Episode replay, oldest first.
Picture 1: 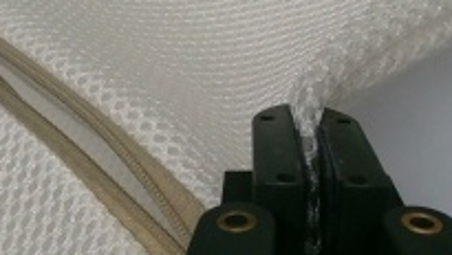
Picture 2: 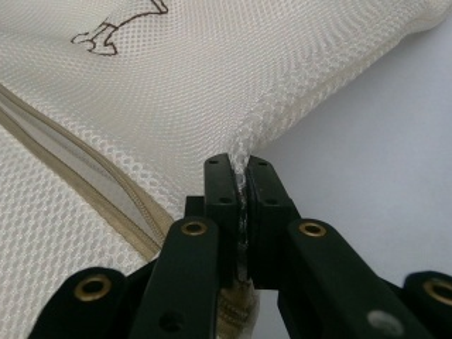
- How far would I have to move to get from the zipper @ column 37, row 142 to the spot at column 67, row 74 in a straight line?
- Approximately 5.9 centimeters
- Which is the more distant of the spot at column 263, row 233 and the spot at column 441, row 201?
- The spot at column 441, row 201
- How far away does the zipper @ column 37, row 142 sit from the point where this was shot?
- Approximately 13.9 centimeters
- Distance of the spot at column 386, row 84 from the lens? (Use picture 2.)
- Approximately 19.3 centimeters
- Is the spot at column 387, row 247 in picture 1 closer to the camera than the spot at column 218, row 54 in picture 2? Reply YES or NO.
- YES
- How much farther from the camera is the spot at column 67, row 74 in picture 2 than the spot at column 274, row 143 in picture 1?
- 8.8 centimeters
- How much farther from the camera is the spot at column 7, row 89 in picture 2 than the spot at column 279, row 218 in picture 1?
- 7.9 centimeters
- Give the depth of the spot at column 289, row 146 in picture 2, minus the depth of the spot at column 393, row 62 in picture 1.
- 4.5 centimeters
